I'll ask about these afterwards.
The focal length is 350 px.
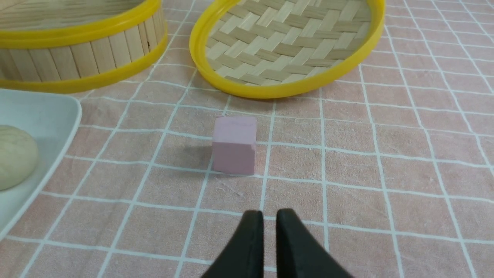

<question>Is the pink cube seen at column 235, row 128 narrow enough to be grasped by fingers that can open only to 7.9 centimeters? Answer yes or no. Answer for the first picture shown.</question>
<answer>Yes</answer>
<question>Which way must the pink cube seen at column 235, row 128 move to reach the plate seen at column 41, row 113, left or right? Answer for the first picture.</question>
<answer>Left</answer>
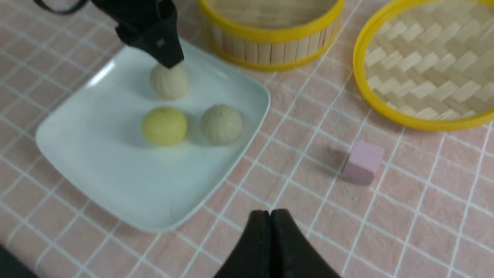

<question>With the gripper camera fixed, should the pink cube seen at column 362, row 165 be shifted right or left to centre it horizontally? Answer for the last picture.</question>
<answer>Left</answer>
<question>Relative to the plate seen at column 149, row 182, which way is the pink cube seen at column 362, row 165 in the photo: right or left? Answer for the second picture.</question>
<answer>Right</answer>
